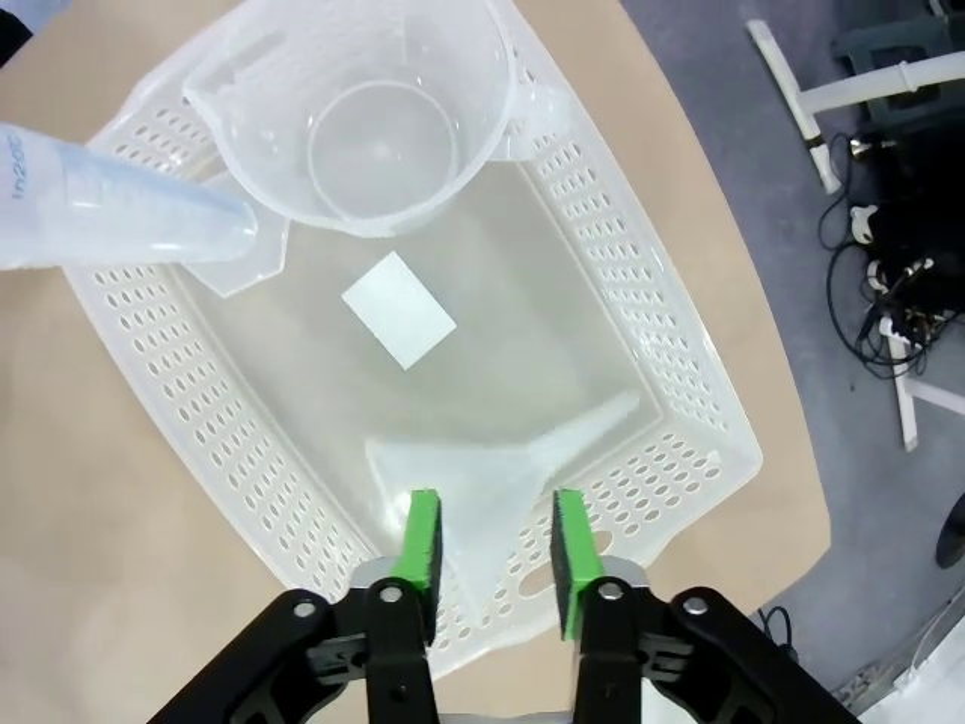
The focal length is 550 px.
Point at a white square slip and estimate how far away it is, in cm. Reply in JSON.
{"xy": [401, 308], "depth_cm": 27.2}
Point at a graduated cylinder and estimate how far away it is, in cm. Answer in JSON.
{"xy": [106, 213], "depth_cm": 11.2}
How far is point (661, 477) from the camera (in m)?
0.264
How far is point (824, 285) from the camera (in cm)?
119.2
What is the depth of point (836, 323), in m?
1.212
